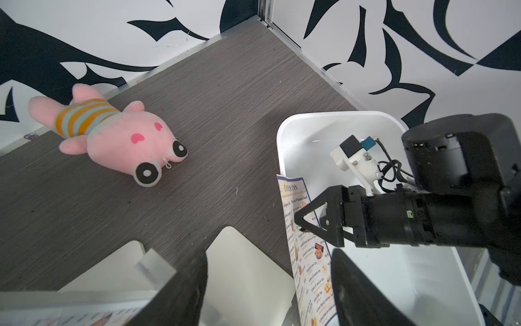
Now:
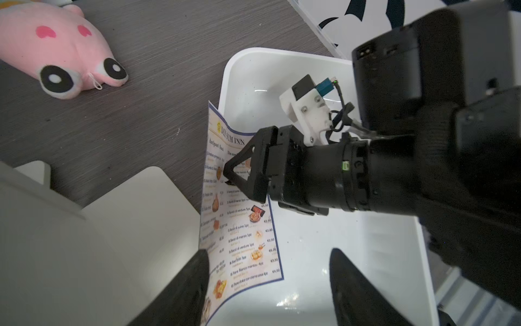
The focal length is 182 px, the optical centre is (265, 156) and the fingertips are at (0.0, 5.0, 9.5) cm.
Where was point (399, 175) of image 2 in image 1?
[457, 222]
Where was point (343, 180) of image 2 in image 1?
[410, 225]
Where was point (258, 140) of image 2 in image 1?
[330, 197]
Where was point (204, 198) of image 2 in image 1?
[291, 253]
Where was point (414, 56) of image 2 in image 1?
[459, 152]
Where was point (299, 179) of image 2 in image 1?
[371, 225]
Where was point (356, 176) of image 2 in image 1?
[421, 222]
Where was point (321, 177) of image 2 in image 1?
[389, 223]
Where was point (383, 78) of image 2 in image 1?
[437, 163]
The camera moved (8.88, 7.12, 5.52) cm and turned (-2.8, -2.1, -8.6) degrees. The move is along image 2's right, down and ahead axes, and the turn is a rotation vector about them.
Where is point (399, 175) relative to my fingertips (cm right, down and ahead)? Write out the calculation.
In image 1: (457, 222)
Lens distortion: small
Without the rotation = (457, 222) rotated by (2.8, 2.1, 8.6) degrees = (456, 243)
Shift in y = 243 - 175 = 68 px
Pixels from centre = 243 - 156 = 87 px
Depth = (focal length * move down - pixels from centre * move ahead) / shift = (182 * 7.12 - 87 * 5.52) / 68 = (1295.84 - 480.24) / 68 = 815.6 / 68 = 12.0 cm
Right of the camera = (x - centre x) * depth / focal length = (399 - 265) * 12.0 / 182 = 8.8 cm
Down from the camera = (y - centre y) * depth / focal length = (175 - 156) * 12.0 / 182 = 1.3 cm
From the fingertips = (right, down, depth) - fingertips = (8.8, 1.3, 12.0) - (0.0, 5.0, 9.5) = (8.8, -3.7, 2.5) cm
Between the fingers? no
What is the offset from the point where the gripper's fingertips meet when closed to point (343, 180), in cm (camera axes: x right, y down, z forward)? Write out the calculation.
In image 1: (410, 225)
Lens distortion: small
Without the rotation = (410, 225) rotated by (2.8, 2.1, 8.6) degrees = (407, 238)
Shift in x = 407 - 343 = 64 px
Pixels from centre = 407 - 265 = 142 px
Depth = (focal length * move right - pixels from centre * move ahead) / shift = (182 * 8.88 - 142 * 5.52) / 64 = (1616.16 - 783.84) / 64 = 832.32 / 64 = 13.0 cm
Right of the camera = (x - centre x) * depth / focal length = (343 - 265) * 13.0 / 182 = 5.6 cm
Down from the camera = (y - centre y) * depth / focal length = (180 - 156) * 13.0 / 182 = 1.7 cm
From the fingertips = (right, down, depth) - fingertips = (5.6, 1.7, 13.0) - (0.0, 5.0, 9.5) = (5.6, -3.3, 3.5) cm
Between the fingers? no
